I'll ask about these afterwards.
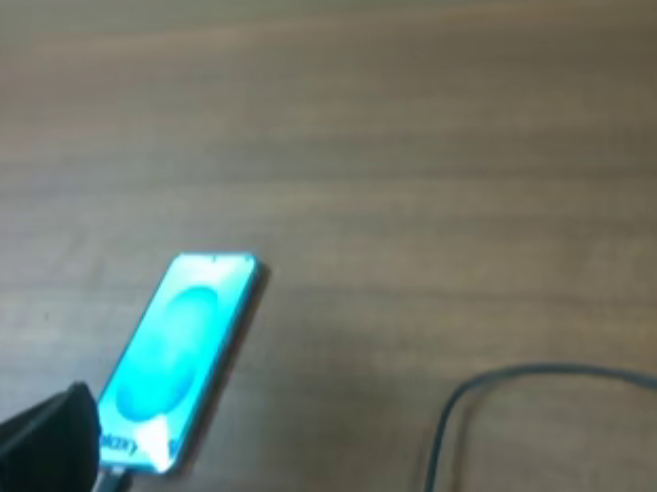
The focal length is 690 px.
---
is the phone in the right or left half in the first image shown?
left
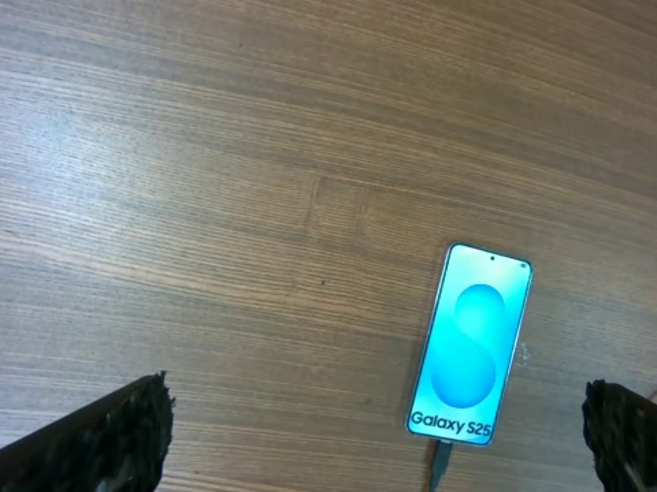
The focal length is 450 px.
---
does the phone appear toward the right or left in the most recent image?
right
